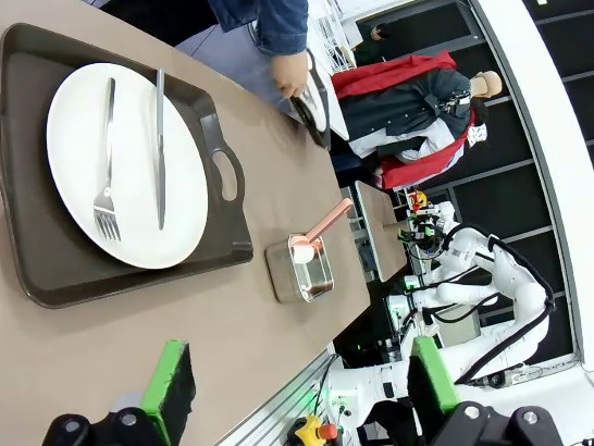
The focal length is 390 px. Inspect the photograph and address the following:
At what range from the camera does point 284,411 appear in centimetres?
86.5

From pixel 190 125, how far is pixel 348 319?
66.0 centimetres

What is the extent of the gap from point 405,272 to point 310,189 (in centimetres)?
238.5

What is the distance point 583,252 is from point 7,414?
4940mm

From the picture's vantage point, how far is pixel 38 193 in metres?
0.313

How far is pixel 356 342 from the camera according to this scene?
6.846ft

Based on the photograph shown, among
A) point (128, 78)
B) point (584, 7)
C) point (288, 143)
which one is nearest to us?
point (128, 78)

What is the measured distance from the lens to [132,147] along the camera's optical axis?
44.3 cm

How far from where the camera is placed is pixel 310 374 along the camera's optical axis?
1048mm

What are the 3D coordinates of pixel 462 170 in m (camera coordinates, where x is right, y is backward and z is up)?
(2.057, -4.597, 0.667)

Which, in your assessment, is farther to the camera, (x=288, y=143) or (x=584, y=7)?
(x=584, y=7)

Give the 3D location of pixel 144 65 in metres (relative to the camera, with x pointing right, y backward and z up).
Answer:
(-0.209, -0.489, 0.218)

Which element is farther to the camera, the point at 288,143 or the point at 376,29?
the point at 376,29

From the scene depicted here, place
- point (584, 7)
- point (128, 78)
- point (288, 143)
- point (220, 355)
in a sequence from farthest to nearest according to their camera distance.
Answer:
point (584, 7)
point (288, 143)
point (220, 355)
point (128, 78)

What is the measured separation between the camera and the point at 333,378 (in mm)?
1120

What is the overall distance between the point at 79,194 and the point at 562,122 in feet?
16.023

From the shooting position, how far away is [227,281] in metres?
0.573

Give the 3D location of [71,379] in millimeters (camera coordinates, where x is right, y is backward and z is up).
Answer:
(-200, -291, -136)

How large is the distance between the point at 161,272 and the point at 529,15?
523.7 centimetres

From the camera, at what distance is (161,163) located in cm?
48.1

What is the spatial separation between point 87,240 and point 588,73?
5223 millimetres

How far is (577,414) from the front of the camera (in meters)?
2.884
